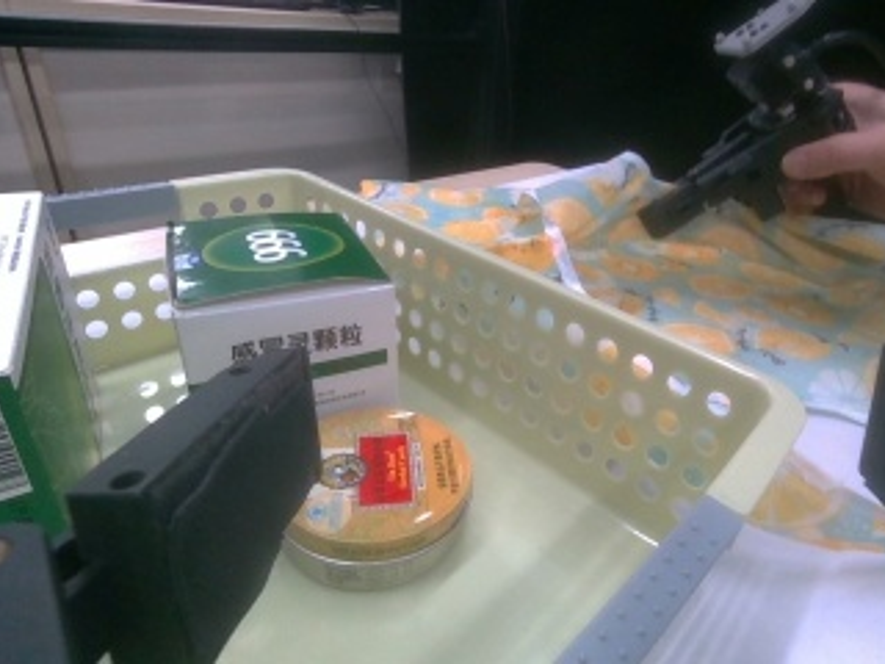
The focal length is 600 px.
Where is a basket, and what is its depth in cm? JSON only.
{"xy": [615, 424], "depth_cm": 23.1}
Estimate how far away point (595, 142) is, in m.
1.285
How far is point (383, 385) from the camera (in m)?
0.251
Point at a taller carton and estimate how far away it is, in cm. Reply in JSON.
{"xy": [275, 275], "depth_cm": 22.1}
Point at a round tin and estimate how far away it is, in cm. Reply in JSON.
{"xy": [374, 529], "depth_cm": 19.7}
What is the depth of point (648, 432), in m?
0.222
